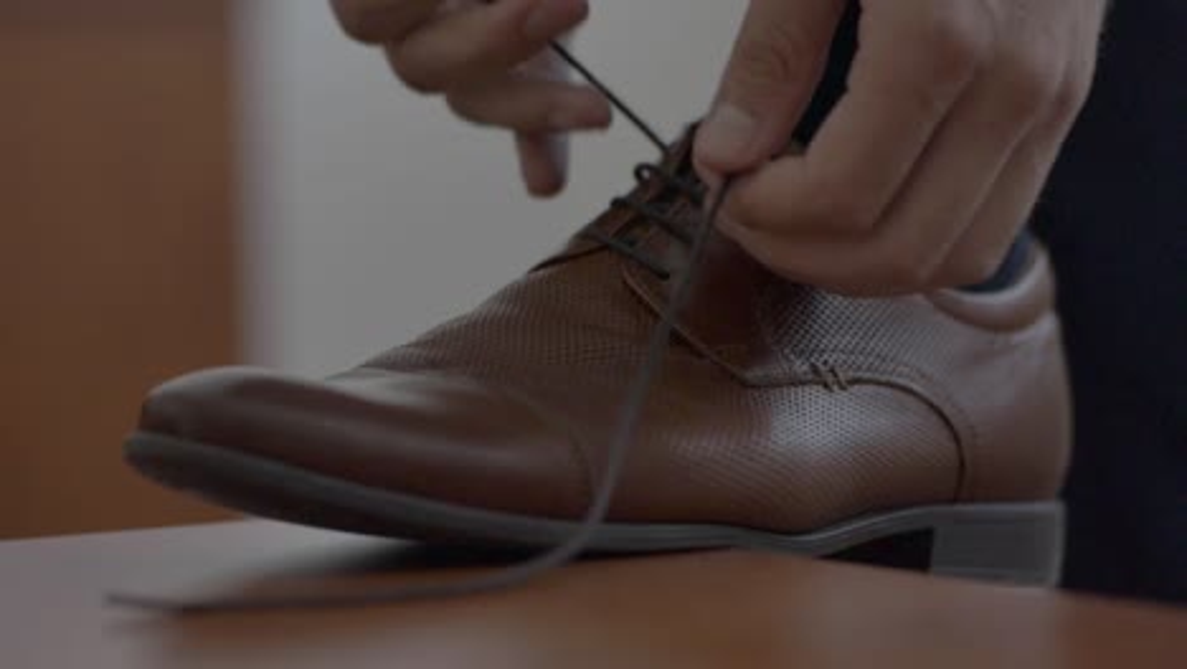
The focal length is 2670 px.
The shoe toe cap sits 79.5 cm from the camera.
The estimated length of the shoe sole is 28.2 cm.
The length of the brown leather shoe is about 30.5 cm.
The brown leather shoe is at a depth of 87.1 cm.
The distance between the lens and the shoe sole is 80.7 cm.
